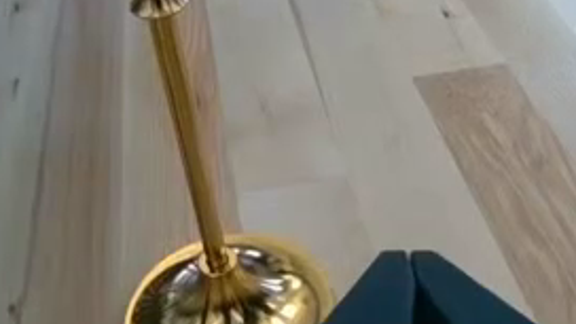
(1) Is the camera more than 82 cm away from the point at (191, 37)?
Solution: no
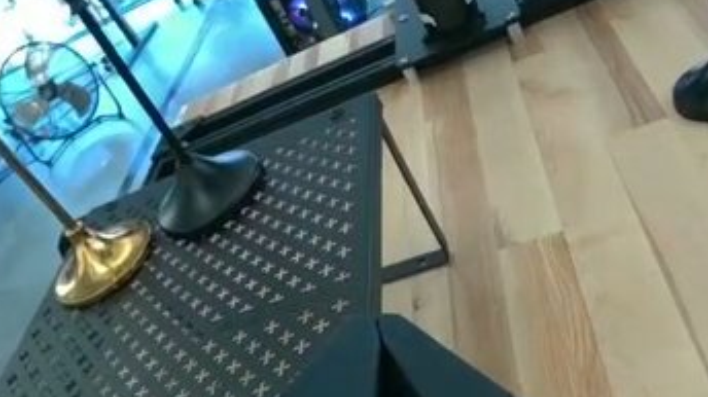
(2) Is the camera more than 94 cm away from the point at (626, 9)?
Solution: no
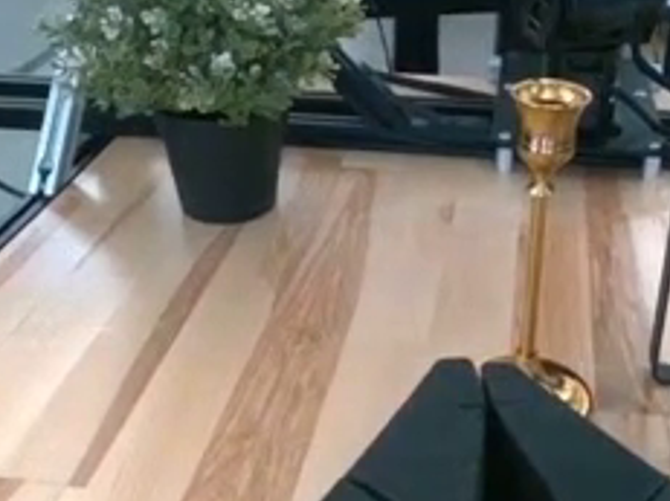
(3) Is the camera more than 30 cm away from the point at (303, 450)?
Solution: yes
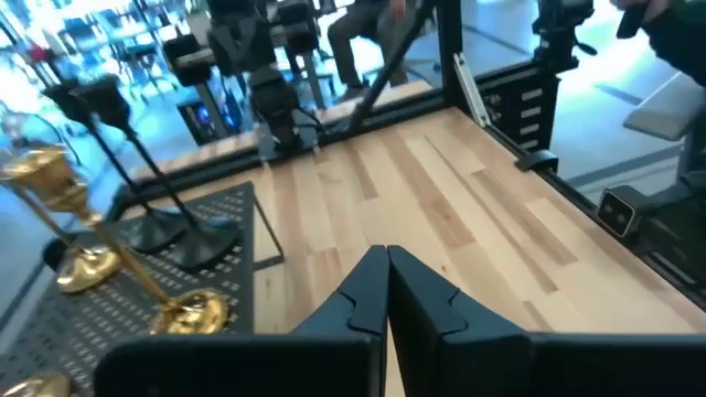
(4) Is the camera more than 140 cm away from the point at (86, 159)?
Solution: yes
